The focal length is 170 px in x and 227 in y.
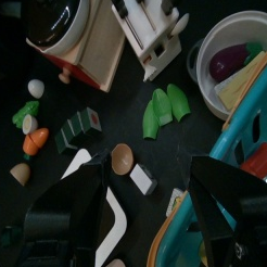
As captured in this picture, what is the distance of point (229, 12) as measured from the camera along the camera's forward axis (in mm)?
305

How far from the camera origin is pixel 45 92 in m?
0.466

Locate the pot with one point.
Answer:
(207, 90)

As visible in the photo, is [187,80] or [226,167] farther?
[187,80]

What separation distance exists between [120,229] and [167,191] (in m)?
0.101

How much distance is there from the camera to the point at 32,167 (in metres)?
0.439

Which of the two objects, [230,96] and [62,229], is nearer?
[62,229]

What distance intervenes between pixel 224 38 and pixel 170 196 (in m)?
0.213

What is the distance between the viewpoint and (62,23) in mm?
266

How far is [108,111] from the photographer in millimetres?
373

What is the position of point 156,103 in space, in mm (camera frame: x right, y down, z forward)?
(44, -42, 319)

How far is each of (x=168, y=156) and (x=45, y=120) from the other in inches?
13.10

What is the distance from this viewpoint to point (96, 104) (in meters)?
0.389

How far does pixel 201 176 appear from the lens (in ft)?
0.339

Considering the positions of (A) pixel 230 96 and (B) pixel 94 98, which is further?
(B) pixel 94 98

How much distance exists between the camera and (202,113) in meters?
0.296

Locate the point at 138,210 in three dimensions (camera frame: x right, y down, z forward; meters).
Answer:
(0.009, 0.107, 0.314)

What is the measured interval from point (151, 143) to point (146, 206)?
87mm
